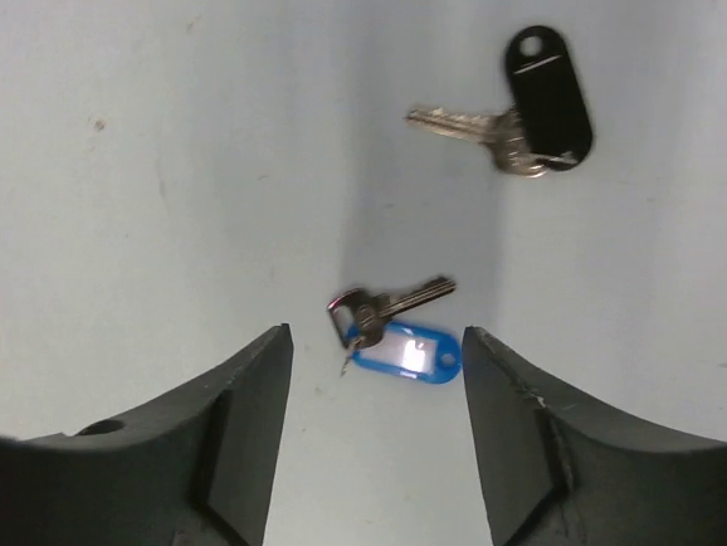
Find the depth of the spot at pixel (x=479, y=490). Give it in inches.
8.3 in

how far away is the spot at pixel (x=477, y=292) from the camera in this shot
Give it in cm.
18.9 cm

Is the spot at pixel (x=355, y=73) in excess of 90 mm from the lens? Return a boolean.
true

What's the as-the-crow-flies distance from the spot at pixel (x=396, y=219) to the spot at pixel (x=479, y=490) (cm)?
12.4 cm

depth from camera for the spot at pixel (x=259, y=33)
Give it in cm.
18.2 cm

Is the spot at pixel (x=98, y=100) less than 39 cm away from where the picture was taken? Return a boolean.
true

